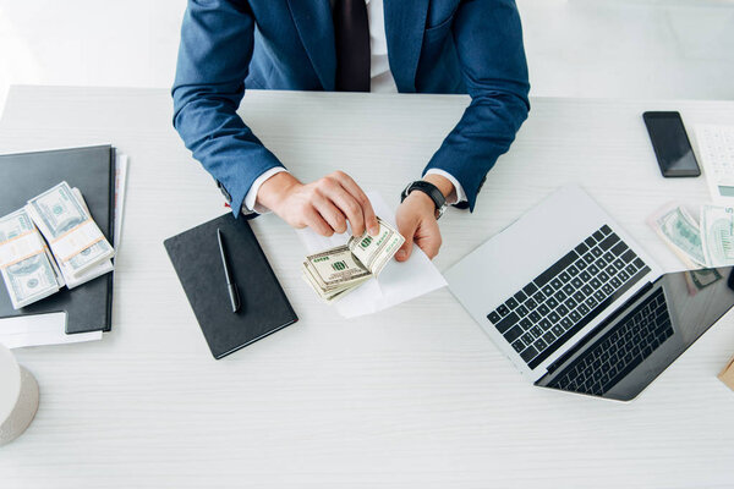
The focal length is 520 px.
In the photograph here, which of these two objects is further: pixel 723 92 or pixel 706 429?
pixel 723 92

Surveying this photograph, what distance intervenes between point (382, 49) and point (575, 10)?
161 cm

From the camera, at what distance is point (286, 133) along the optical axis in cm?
108

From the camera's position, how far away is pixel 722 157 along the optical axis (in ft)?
3.62

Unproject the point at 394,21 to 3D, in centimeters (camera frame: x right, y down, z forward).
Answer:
(5, -44, 102)

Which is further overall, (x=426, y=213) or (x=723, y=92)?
(x=723, y=92)

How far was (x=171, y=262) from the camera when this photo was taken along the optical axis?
95 cm

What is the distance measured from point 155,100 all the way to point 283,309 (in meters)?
0.55

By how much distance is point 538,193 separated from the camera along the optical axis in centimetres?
106

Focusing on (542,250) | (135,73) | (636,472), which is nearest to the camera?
(636,472)

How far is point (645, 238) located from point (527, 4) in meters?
1.71

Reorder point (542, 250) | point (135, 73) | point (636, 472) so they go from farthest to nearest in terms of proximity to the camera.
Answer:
point (135, 73)
point (542, 250)
point (636, 472)

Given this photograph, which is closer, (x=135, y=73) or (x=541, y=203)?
(x=541, y=203)

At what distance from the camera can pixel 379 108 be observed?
1.11 metres

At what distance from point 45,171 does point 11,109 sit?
181mm

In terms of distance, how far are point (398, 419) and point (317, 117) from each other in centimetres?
62

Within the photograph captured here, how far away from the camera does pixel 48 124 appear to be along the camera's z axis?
107cm

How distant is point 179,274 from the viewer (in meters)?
0.94

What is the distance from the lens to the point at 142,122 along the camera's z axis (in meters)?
1.08

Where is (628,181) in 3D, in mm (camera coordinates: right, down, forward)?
(539, -130, 1082)

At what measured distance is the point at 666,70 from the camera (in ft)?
7.32

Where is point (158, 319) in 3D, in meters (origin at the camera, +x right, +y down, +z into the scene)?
(-0.36, 0.13, 0.91)

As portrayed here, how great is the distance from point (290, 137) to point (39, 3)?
72.5 inches
